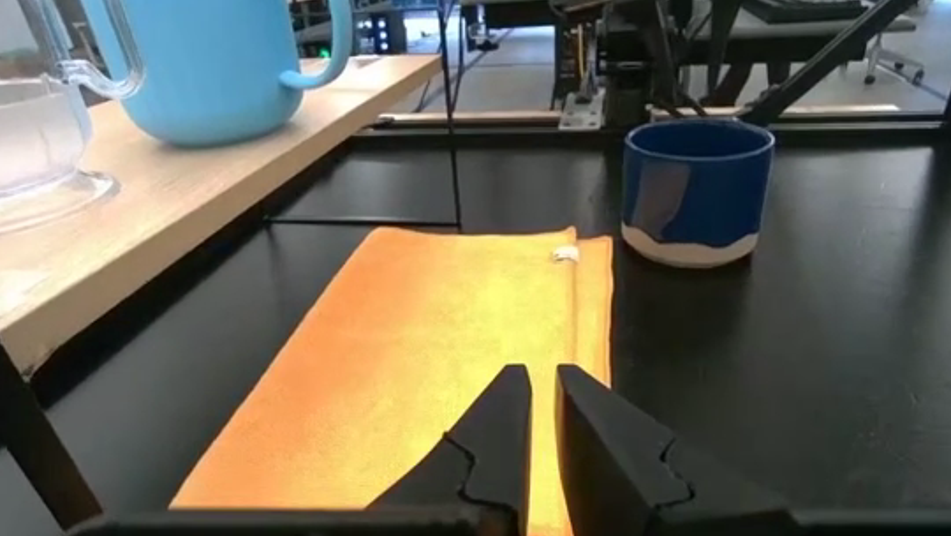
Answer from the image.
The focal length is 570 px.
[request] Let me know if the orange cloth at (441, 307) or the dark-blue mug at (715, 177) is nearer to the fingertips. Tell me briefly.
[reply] That would be the orange cloth.
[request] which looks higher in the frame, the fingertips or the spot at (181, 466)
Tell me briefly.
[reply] The fingertips are higher in the frame.
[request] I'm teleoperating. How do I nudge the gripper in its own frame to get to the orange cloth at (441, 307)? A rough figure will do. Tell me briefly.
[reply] Move 45 millimeters left, 86 millimeters down and 267 millimeters forward.
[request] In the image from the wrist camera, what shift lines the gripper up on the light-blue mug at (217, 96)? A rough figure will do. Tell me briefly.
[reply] Move 130 millimeters left and 53 millimeters up.
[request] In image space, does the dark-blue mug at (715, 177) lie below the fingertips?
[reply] No.
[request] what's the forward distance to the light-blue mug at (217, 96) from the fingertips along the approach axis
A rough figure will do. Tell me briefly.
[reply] That'd be 164 millimeters.
